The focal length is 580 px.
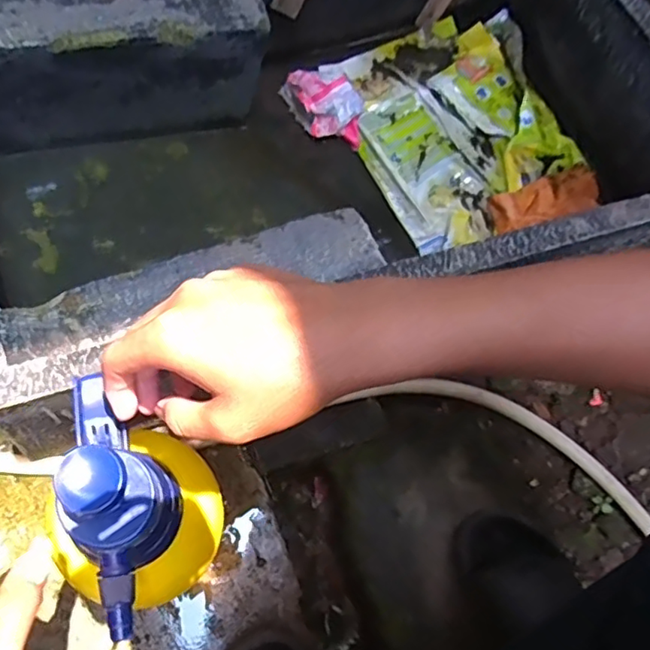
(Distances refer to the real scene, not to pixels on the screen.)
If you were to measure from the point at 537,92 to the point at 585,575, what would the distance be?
0.601 m

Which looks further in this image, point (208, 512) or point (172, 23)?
point (172, 23)

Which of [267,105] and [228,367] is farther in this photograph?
[267,105]

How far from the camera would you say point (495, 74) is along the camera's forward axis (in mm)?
830

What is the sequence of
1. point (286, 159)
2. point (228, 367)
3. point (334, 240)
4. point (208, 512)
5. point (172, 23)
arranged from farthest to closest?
1. point (286, 159)
2. point (172, 23)
3. point (334, 240)
4. point (208, 512)
5. point (228, 367)

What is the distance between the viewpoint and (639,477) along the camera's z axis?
2.512ft

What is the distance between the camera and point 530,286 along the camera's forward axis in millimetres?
251

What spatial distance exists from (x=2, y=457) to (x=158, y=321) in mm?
396

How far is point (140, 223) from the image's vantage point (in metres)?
0.632

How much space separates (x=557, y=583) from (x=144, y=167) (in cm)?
61.0

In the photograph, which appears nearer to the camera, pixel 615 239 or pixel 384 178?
pixel 615 239

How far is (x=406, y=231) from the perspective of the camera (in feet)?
2.370

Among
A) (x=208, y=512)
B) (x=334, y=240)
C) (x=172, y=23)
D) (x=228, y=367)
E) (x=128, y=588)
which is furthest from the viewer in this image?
(x=172, y=23)

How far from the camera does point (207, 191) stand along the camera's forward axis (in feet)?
2.212

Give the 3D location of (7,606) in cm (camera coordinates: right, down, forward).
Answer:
(-13.9, 12.3, 22.3)

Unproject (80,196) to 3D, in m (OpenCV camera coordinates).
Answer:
(-0.275, -0.143, 0.625)

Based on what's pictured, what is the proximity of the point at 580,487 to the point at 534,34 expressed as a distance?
22.49 inches

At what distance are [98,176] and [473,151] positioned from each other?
0.462m

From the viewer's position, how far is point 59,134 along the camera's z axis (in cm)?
62.1

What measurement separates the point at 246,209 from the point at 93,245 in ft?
0.591

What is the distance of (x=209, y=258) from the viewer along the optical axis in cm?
47.4

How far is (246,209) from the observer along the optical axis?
2.231 ft

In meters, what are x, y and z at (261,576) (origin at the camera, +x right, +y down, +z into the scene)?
(-0.063, 0.249, 0.544)
